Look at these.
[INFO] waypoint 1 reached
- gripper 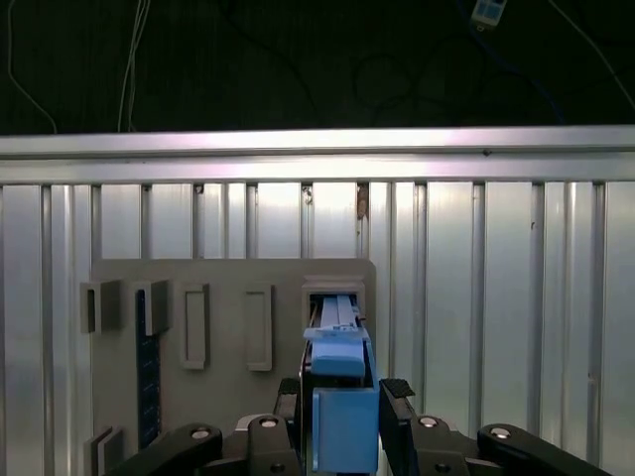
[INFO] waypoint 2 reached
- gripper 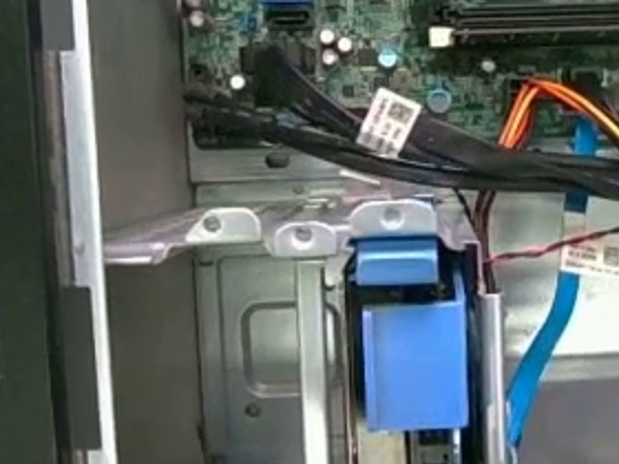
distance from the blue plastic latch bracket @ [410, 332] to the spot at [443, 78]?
15.2 centimeters
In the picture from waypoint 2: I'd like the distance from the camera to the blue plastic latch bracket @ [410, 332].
18.1 centimeters
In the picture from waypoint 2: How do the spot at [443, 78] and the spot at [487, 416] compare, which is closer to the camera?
the spot at [487, 416]
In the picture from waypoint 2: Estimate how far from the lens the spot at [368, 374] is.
18.1 centimeters
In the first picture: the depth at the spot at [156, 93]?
111.0 centimeters
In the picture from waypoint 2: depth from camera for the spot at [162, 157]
29.2 centimeters
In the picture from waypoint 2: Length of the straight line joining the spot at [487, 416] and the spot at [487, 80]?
15.2 centimeters
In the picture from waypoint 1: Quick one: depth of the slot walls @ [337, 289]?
24.2 centimeters
